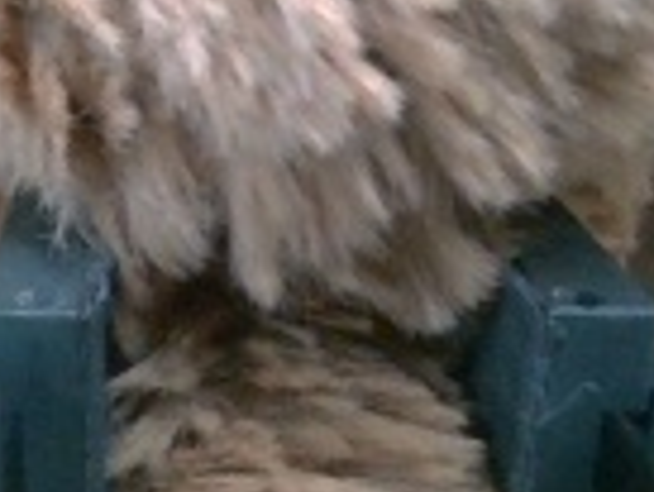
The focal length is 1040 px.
Query: i need the depth for pixel x=11, y=489
I need it in cm.
Result: 7.0
Query: What distance is pixel x=221, y=7 from the camera at? I need it in cm.
Result: 7.3
Query: How far away from the viewer does pixel x=346, y=121 sit? I need it in cm.
Result: 7.5
Query: distance camera pixel x=121, y=121
I need it in cm.
Result: 7.7
Query: From the camera, how far is pixel x=54, y=59? I need it in cm.
Result: 7.6
Query: Estimate the distance that separates pixel x=54, y=59 and pixel x=346, y=121. I need it in cm.
Result: 2.3
